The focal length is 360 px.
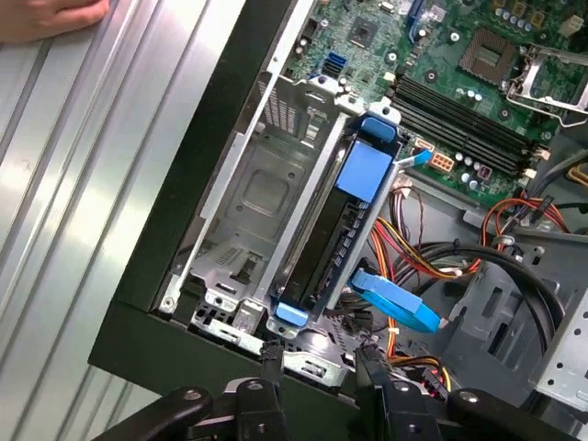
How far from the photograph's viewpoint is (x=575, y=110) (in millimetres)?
307

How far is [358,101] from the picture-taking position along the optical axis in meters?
0.184

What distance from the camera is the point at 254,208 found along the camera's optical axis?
1.129 ft

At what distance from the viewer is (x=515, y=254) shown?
0.298 m

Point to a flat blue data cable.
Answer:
(395, 305)

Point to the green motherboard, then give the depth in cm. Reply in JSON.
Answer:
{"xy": [459, 84], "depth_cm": 32.6}

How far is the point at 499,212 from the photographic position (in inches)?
12.53

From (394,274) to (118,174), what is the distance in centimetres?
26.6

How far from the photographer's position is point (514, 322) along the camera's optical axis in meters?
0.336

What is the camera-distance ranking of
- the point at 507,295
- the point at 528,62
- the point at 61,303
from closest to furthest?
the point at 507,295 < the point at 528,62 < the point at 61,303

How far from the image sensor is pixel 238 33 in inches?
6.52

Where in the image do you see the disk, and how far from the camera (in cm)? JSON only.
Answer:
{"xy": [336, 237], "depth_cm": 19.4}

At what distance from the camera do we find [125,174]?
341 mm

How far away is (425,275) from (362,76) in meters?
0.194

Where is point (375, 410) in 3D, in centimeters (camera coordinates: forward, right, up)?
(10.9, 2.5, -5.6)

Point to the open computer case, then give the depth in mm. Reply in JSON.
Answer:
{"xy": [192, 192], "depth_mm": 170}

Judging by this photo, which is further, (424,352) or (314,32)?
(424,352)

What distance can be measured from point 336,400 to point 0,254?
34.7 cm

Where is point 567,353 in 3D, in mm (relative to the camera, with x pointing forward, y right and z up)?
(191, 145, -68)

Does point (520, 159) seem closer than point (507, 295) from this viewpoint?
No

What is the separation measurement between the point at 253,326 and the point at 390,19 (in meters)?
0.290
